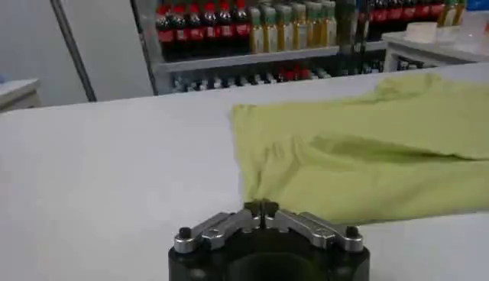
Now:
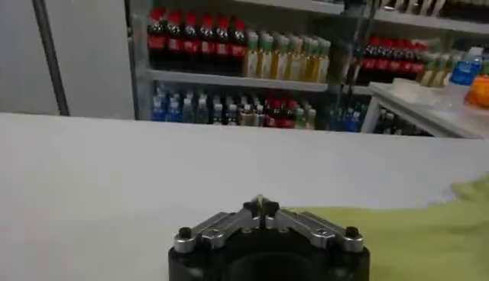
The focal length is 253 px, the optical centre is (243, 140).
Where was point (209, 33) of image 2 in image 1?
[213, 17]
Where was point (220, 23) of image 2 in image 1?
[222, 6]
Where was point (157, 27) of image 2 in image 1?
[165, 22]
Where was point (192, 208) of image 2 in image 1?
[196, 148]
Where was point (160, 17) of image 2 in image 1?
[166, 13]
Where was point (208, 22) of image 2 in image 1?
[210, 8]
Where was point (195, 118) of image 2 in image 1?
hidden
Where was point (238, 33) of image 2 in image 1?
[240, 12]
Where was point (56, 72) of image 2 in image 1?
[88, 85]
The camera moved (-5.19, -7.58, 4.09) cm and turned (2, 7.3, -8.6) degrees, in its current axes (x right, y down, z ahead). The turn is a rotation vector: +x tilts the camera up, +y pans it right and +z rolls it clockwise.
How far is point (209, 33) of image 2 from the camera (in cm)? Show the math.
Same point in image 1: (213, 17)
Lens distortion: small
With the camera's turn undone = (213, 17) rotated by (-2, -7.3, 8.6) degrees = (199, 20)
Shift in y = 20 - 33 = -13 px
Pixels from centre = 20 - 140 = -120 px
Depth = (focal length · move down - pixels from centre · move ahead) / shift = (253 · (-7.58) - (-120) · 4.09) / (-13) = (-1917.74 - (-490.8)) / (-13) = -1426.94 / (-13) = 109.8 cm
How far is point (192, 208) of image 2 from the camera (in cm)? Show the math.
Same point in image 1: (196, 148)
Lens distortion: small
With the camera's turn undone = (196, 148) rotated by (-2, -7.3, 8.6) degrees = (160, 147)
Shift in y = 147 - 208 = -61 px
Pixels from centre = 147 - 140 = 7 px
Depth = (focal length · move down - pixels from centre · move ahead) / shift = (253 · (-7.58) - 7 · 4.09) / (-61) = (-1917.74 - 28.63) / (-61) = -1946.37 / (-61) = 31.9 cm
